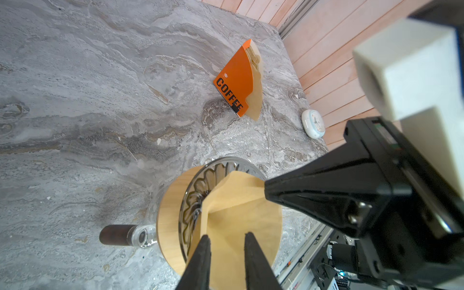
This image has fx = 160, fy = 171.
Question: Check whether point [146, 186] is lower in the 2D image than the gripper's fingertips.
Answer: No.

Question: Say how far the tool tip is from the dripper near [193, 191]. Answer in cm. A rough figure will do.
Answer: My estimate: 6 centimeters.

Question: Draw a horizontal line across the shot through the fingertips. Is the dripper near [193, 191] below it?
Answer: No.

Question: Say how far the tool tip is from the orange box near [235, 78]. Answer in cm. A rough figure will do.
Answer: My estimate: 36 centimeters.

